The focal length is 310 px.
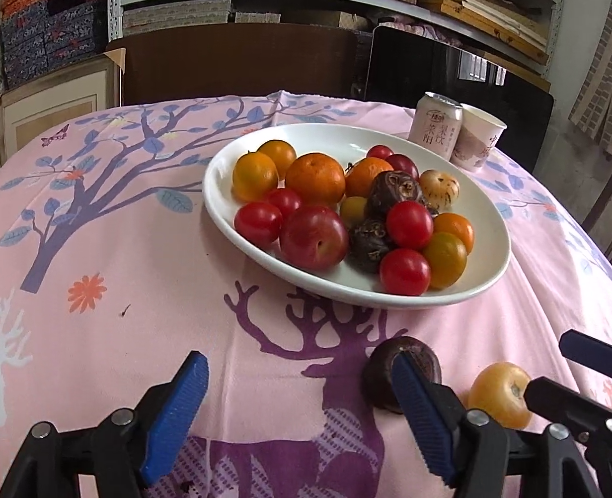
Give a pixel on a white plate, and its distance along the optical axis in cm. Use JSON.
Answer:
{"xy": [478, 220], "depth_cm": 25.1}

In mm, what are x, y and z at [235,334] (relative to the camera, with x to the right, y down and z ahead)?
(-39, 46, 160)

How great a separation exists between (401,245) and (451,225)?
0.179ft

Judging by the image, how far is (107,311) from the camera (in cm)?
15.7

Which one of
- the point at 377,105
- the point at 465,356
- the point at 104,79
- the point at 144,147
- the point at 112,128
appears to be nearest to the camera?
the point at 465,356

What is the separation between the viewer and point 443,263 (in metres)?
0.175

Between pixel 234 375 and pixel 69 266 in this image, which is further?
pixel 69 266

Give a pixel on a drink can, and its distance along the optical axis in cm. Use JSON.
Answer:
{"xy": [434, 125], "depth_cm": 34.2}

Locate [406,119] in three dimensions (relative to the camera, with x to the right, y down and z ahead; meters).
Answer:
(0.185, -0.244, 0.512)

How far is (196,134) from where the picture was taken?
36.2cm

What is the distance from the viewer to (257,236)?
182mm

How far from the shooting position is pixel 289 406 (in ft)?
0.439

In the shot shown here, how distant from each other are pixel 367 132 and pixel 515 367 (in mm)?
288

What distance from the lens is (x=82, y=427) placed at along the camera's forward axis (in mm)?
104

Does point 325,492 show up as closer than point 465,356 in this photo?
Yes

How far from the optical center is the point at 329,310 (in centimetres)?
18.1

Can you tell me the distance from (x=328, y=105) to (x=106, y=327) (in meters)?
0.469

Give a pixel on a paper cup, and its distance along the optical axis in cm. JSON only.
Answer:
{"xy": [481, 138], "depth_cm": 34.4}

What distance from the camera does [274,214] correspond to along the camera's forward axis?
18.5cm

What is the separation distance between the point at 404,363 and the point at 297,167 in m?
0.161
